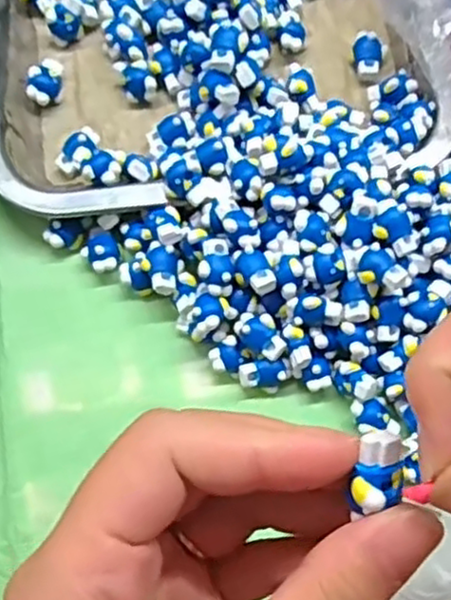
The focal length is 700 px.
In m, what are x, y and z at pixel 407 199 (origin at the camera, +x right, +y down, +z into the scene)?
(0.073, -0.038, 0.286)

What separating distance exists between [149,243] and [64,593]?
0.194 metres

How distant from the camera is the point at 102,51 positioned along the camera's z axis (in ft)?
1.175

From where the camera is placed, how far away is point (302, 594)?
0.134m

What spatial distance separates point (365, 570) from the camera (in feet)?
0.448

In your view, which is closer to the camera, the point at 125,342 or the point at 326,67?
the point at 125,342

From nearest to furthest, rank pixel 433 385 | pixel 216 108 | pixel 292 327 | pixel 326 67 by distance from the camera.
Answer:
pixel 433 385, pixel 292 327, pixel 216 108, pixel 326 67

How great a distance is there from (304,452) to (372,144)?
190 millimetres

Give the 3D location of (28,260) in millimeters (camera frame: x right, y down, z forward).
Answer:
(-86, -16, 317)

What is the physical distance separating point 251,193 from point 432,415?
0.180 metres

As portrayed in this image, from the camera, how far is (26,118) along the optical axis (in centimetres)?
34.1

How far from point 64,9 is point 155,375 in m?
0.176

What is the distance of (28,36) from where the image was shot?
1.184ft

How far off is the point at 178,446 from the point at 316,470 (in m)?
0.030

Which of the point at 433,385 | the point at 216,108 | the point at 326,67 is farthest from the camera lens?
the point at 326,67

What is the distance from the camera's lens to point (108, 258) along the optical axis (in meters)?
0.309

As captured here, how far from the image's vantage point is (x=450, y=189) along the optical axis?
29.6 centimetres

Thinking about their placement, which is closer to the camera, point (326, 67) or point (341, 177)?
point (341, 177)

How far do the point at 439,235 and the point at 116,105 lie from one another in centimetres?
16.3

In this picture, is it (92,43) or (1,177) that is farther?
(92,43)

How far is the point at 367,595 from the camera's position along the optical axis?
135 millimetres

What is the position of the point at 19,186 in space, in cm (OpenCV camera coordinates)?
(-8.5, -4.5, 30.7)

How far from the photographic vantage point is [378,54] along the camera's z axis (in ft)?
1.150
